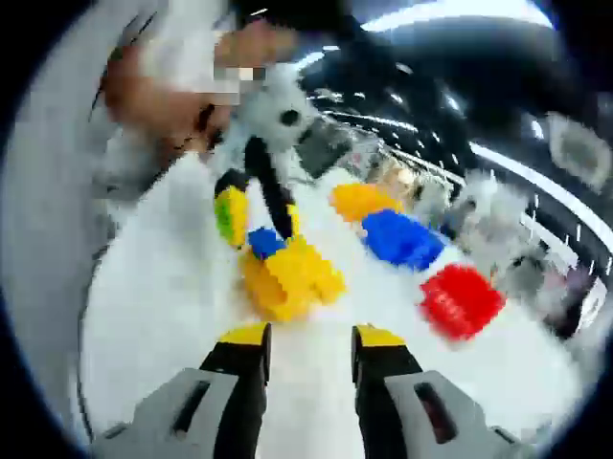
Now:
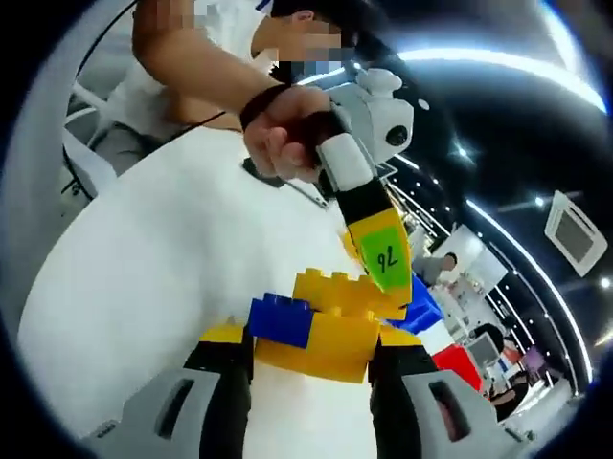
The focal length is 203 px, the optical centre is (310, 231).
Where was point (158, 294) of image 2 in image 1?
[177, 260]
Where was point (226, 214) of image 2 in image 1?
hidden
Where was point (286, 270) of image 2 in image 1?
hidden
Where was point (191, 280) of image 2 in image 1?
[198, 252]
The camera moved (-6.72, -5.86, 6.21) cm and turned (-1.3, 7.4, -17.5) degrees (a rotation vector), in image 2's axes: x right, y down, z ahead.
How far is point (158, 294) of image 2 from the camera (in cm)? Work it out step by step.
In image 1: (177, 260)
Lens distortion: too large to triangulate
Estimated depth ≈ 9.5 cm
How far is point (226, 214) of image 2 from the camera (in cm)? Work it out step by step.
In image 1: hidden, so can't triangulate
Estimated depth ≈ 21.7 cm
